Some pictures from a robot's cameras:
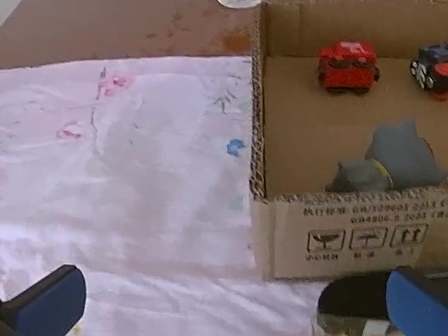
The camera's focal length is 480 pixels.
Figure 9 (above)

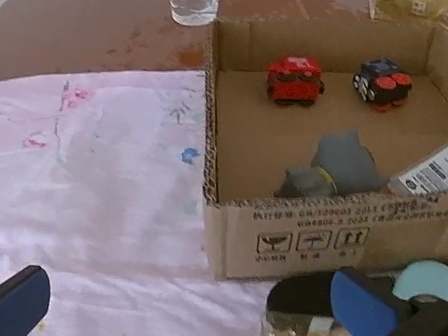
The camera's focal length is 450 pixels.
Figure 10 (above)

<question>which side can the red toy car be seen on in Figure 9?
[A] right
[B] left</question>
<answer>A</answer>
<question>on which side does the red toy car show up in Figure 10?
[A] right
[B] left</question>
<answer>A</answer>
